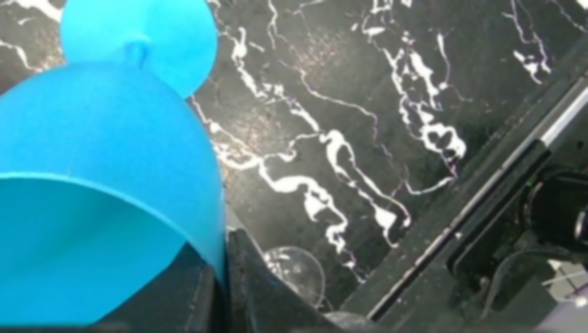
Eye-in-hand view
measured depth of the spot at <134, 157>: 0.106 m.
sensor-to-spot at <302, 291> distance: 0.411 m.
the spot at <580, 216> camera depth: 0.390 m.
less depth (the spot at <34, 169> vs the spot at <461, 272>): The spot at <34, 169>.
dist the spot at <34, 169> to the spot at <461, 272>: 0.413 m.
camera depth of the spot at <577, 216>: 0.395 m.
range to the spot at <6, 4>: 0.308 m.
